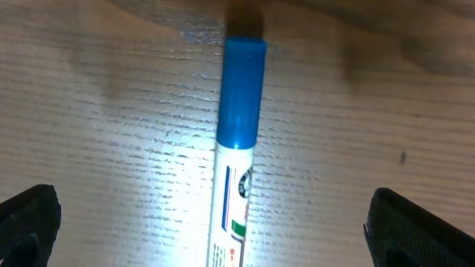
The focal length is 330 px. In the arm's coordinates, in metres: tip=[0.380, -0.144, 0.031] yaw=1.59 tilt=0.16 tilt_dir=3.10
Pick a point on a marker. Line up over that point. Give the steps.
Marker: pixel (243, 65)
Spot straight below the gripper: (205, 142)
Gap right in the picture: about 0.013 m
Gap up in the picture: about 0.035 m
Picture right, in the arm's axes = (cos(yaw), sin(yaw)) = (cos(1.59), sin(1.59)) = (-0.019, 1.000)
Picture up, in the arm's axes = (-sin(yaw), cos(yaw)) = (-1.000, -0.019)
Move = gap right * picture right + gap up * picture up = 0.013 * (-0.019, 1.000) + 0.035 * (-1.000, -0.019) = (-0.035, 0.012) m
New position = tip + move = (0.380, -0.144) + (-0.035, 0.012) = (0.345, -0.132) m
Length of the move = sqrt((-0.035)^2 + 0.012^2) = 0.037 m
Lined up before moving (within 0.02 m)? 0.037 >= 0.02, so no
